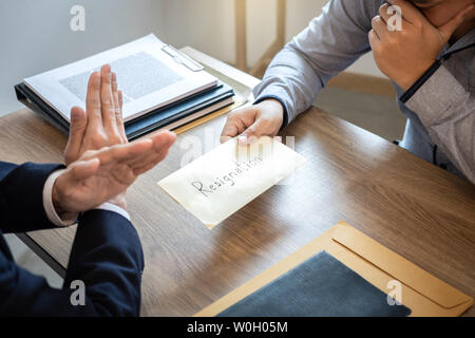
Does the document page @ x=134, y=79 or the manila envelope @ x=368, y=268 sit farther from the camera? document page
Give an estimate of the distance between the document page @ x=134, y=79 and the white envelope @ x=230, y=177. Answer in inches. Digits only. 10.4
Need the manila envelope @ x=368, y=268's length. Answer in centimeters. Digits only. 32.1
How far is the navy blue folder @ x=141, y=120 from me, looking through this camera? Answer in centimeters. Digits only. 111.9
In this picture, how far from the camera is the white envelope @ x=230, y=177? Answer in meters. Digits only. 1.002
